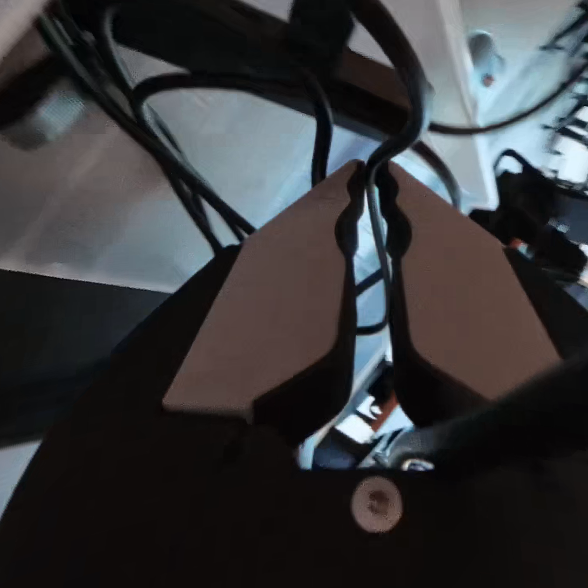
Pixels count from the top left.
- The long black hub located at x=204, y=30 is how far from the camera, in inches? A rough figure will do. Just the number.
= 4
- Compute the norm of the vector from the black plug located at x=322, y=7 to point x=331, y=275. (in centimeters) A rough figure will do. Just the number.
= 6
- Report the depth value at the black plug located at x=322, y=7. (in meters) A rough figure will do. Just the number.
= 0.08
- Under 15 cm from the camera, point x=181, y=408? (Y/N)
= Y.
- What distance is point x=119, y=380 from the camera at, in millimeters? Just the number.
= 78
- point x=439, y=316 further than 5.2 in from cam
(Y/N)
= N.
